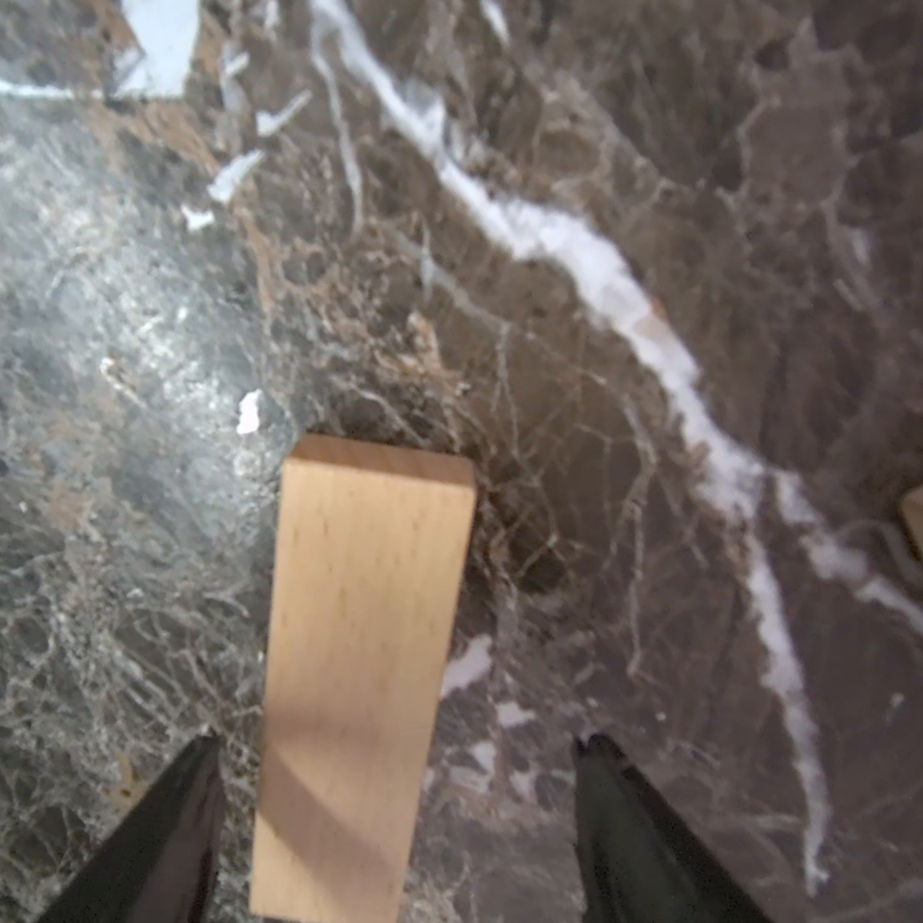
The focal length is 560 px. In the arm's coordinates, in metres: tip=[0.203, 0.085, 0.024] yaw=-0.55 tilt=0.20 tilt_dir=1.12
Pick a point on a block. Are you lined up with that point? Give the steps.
Block: pixel (365, 642)
Going straight down, the gripper lands at: (399, 764)
Error right in the image ≈ -0.005 m
Error up in the image ≈ 0.022 m
Image right, in the arm's axes = (cos(yaw), sin(yaw)) = (cos(-0.55), sin(-0.55)) = (0.853, -0.523)
Image up, in the arm's axes = (-sin(yaw), cos(yaw)) = (0.523, 0.853)
Move = error right × image right + error up × image up = -0.005 × (0.853, -0.523) + 0.022 × (0.523, 0.853) = (0.007, 0.021) m
Target = tip + move = (0.203, 0.085) + (0.007, 0.021) = (0.210, 0.106) m
Distance to move = √(0.007² + 0.021²) = 0.022 m
Lined up (within 0.02 m)? 0.022 ≥ 0.02, so no
